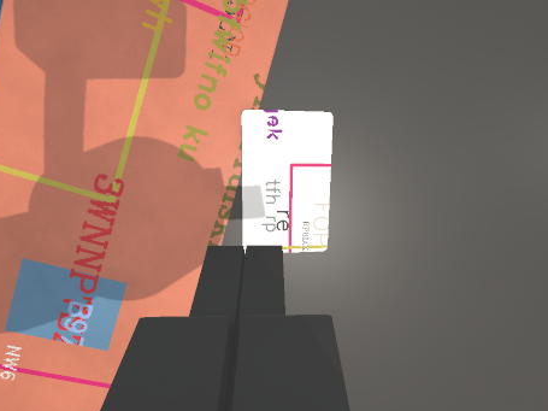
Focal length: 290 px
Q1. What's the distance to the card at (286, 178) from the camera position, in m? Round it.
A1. I'd estimate 0.17 metres.

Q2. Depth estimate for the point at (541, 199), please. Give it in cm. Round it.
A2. I'd say 20 centimetres.

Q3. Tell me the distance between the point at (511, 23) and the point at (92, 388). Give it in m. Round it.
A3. Best guess: 0.34 metres.

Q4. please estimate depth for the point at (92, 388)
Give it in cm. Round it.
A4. 18 centimetres from the camera.

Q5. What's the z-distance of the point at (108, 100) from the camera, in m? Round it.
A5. That's 0.15 metres.

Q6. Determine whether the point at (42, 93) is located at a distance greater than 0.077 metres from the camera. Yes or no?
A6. Yes

